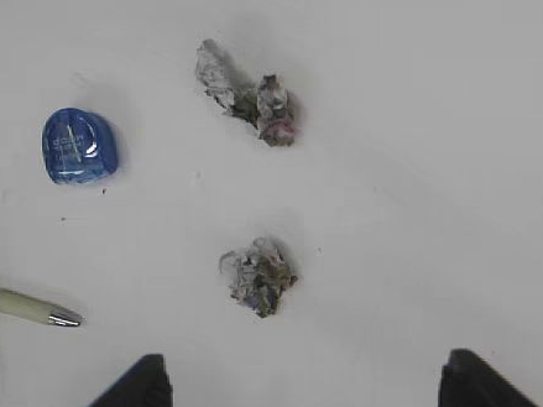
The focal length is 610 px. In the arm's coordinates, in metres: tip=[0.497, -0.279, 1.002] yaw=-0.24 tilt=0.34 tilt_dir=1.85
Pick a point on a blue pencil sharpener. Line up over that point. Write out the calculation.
Blue pencil sharpener: at (79, 149)
Spot straight below the gripper: (361, 239)
Gap right in the image ≈ -0.154 m
Gap up in the image ≈ 0.049 m
Image right, in the arm's axes = (cos(yaw), sin(yaw)) = (cos(-0.24), sin(-0.24)) = (0.971, -0.238)
Image up, in the arm's axes = (-sin(yaw), cos(yaw)) = (0.238, 0.971)
Move = gap right · image right + gap up · image up = -0.154 · (0.971, -0.238) + 0.049 · (0.238, 0.971) = (-0.138, 0.084) m
Target = tip + move = (0.497, -0.279) + (-0.138, 0.084) = (0.359, -0.195) m
Distance to move = √((-0.138)² + 0.084²) = 0.162 m
Lined up already (within 0.02 m)? 0.162 ≥ 0.02, so no
